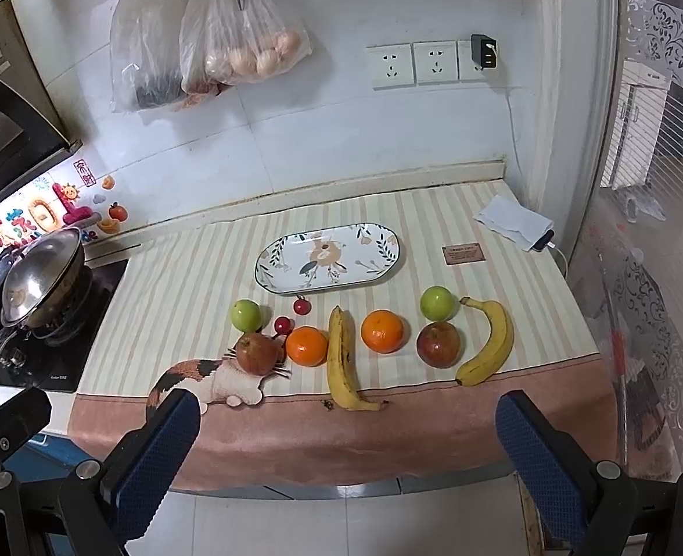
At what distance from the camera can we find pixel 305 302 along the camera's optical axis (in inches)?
24.67

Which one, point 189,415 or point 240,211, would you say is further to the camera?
point 240,211

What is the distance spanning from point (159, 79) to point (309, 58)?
28.6 centimetres

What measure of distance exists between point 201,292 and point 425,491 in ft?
3.12

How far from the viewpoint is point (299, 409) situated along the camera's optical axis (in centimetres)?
50.2

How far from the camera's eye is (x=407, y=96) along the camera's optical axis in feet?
2.18

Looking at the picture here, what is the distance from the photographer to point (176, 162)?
756 mm

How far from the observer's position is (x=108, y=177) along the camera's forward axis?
0.76 metres

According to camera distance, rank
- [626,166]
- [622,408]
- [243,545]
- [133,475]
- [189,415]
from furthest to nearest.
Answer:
[243,545] → [622,408] → [626,166] → [189,415] → [133,475]

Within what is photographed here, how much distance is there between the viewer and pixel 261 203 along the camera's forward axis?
84.7 centimetres

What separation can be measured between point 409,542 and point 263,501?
53.1 centimetres

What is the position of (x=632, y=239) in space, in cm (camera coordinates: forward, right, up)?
(50.2, 54.0, 7.6)

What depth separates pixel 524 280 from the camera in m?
0.58

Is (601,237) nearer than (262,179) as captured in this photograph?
Yes

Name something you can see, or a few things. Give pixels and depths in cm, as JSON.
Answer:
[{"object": "banana", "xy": [342, 353], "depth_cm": 52.2}]

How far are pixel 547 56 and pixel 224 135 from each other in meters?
0.68

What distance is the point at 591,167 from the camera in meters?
0.58

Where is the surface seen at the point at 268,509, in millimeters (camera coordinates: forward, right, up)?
(1069, -263, -818)
